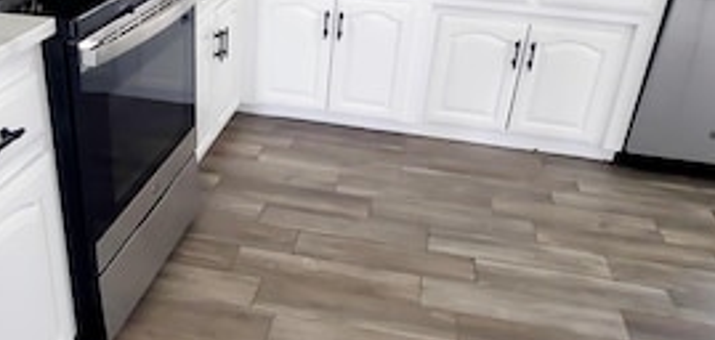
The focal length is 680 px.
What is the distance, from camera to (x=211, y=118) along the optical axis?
8.72 feet

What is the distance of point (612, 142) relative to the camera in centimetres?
300

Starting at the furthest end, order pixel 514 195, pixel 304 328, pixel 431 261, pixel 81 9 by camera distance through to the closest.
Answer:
pixel 514 195 > pixel 431 261 > pixel 304 328 > pixel 81 9

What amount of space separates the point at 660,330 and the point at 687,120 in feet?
3.67

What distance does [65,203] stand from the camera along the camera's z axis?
1.46 m

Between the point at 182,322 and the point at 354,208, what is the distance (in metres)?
0.86

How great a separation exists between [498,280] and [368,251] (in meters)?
0.42

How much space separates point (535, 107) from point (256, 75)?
1.22 m

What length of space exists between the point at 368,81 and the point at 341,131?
266mm

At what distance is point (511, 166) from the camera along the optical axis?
2.97 metres

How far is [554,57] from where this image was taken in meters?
2.88

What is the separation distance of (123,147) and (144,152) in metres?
0.15

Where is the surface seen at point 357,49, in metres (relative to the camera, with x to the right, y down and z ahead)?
(-0.02, -0.53, 2.96)

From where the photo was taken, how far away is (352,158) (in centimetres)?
290

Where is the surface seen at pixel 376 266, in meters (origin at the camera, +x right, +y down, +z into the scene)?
(0.05, 0.31, 2.22)

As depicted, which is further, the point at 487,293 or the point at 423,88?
the point at 423,88

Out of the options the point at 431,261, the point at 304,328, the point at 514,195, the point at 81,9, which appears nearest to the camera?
the point at 81,9

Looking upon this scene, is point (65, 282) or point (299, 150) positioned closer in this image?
point (65, 282)

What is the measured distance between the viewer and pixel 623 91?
291cm

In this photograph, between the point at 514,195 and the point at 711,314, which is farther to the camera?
the point at 514,195

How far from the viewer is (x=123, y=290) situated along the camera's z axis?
1.76 meters

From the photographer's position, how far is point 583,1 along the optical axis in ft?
9.06

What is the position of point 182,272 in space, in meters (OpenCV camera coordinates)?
(-0.55, 0.32, 2.08)
